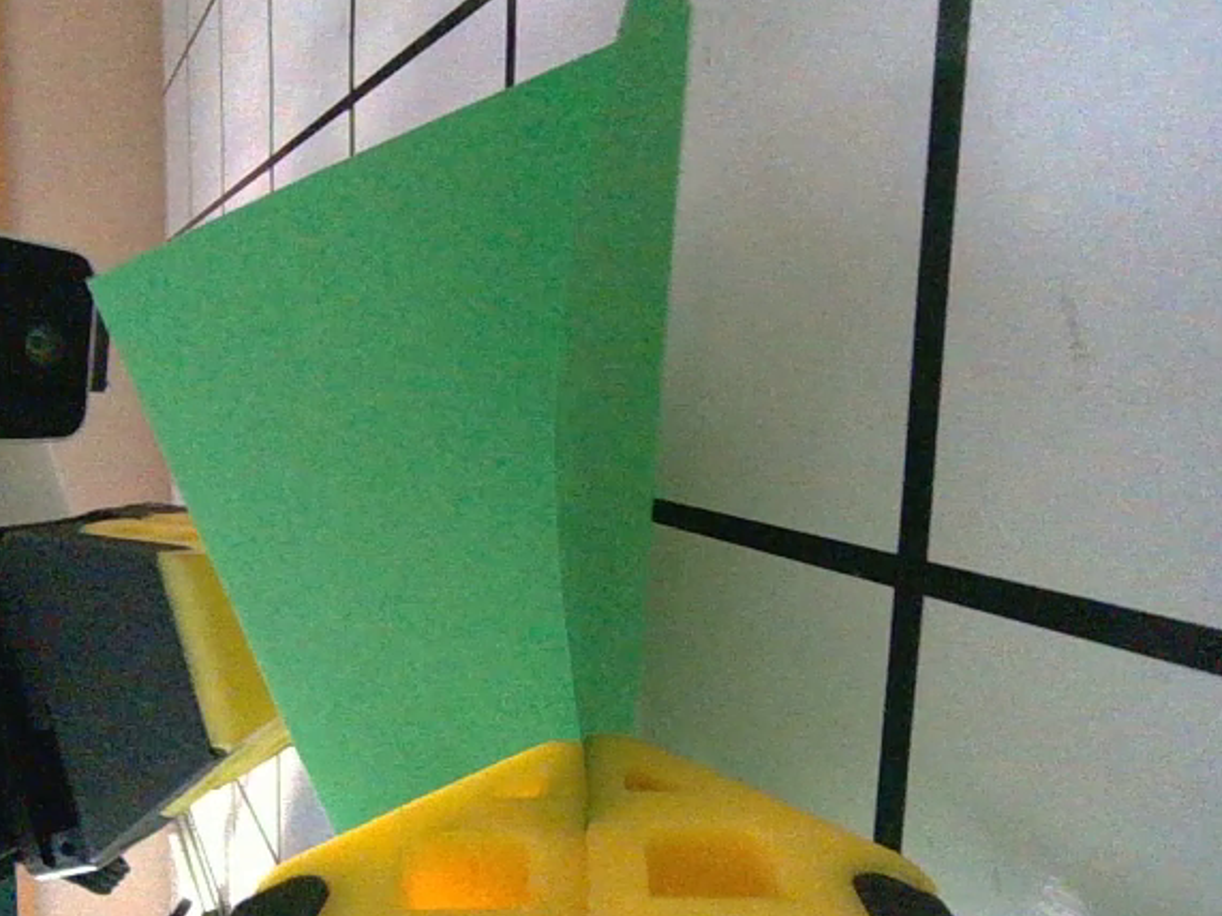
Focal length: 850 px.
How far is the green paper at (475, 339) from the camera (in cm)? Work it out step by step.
True size ≈ 7.4 cm
Edges: (388, 145), (634, 695)
Apparent size = √((634 - 388)² + (695 - 145)²) = 603 px
Distance = focal length · true size / apparent size = 850 · 7.4 / 603 = 10.4 cm
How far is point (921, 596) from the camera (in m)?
0.095
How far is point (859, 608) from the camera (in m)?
0.103
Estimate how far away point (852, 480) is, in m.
0.103
